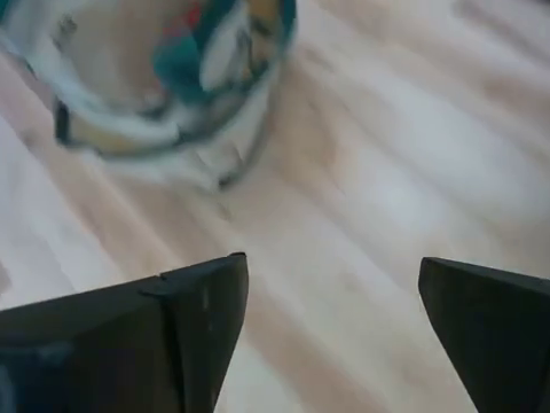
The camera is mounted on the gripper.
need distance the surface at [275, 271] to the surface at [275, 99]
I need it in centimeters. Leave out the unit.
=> 15
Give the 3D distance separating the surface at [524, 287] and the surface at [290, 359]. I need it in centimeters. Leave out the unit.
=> 23
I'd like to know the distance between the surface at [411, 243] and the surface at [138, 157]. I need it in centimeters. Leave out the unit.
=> 19
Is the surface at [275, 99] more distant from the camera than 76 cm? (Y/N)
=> N
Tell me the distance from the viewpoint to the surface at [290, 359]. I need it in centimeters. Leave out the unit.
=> 27
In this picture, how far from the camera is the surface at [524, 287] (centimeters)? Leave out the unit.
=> 7
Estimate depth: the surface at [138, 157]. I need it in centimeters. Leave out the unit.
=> 23
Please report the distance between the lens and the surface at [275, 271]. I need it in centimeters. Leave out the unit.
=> 29
